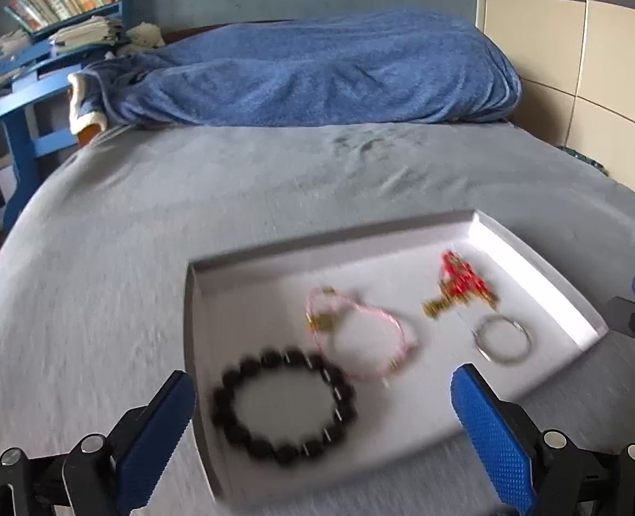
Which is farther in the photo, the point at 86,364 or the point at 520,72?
the point at 520,72

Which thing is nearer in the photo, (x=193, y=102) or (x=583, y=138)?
(x=193, y=102)

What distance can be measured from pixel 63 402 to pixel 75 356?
0.145 ft

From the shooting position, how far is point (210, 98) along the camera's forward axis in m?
0.818

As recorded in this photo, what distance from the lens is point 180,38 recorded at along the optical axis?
1240mm

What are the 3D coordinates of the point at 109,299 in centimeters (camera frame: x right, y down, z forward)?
(-19.6, 3.6, 26.9)

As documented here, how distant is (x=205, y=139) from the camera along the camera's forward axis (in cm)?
70.5

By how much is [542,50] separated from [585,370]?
174.6 centimetres

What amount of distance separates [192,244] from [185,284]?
0.125 metres

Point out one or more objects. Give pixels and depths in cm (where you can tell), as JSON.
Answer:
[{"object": "black bead bracelet", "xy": [284, 408]}, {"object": "pink cord bracelet", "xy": [360, 337]}, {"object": "white tray", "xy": [270, 269], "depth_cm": 28.4}, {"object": "beige wardrobe", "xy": [623, 57]}, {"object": "blue blanket", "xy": [325, 68], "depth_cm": 84.7}, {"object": "silver bangle", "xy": [502, 339]}]

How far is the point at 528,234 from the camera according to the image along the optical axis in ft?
1.213

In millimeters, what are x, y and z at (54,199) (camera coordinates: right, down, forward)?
(-436, -106, 423)

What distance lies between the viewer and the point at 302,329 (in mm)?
244

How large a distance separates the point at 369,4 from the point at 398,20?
62.0cm

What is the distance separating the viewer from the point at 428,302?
266 mm

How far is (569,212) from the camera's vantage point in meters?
0.431

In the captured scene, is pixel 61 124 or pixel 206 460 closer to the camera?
pixel 206 460

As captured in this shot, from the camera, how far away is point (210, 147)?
637 millimetres
